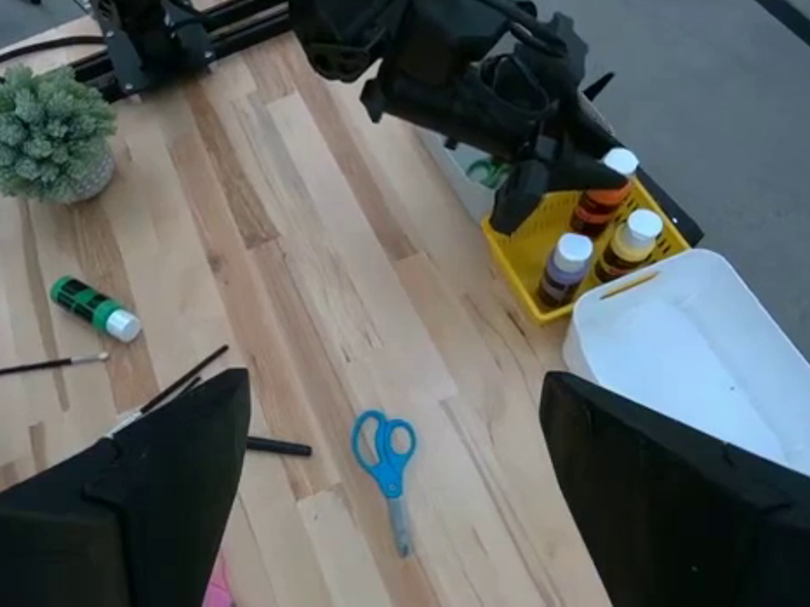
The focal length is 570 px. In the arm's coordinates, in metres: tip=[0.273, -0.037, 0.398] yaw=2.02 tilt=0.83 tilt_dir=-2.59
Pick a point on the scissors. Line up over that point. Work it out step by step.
Scissors: at (391, 460)
Where the gripper would land: (411, 536)
Gap right in the picture ≈ -0.014 m
Gap up in the picture ≈ 0.062 m
Picture right, in the arm's axes = (cos(yaw), sin(yaw)) = (cos(2.02), sin(2.02)) = (-0.434, 0.901)
Picture up, in the arm's axes = (-sin(yaw), cos(yaw)) = (-0.901, -0.434)
Move = gap right * picture right + gap up * picture up = -0.014 * (-0.434, 0.901) + 0.062 * (-0.901, -0.434) = (-0.050, -0.040) m
Target = tip + move = (0.273, -0.037) + (-0.050, -0.040) = (0.223, -0.077) m
Length of the move = sqrt((-0.050)^2 + (-0.040)^2) = 0.064 m
Lined up to begin with (within 0.02 m)? 0.064 >= 0.02, so no
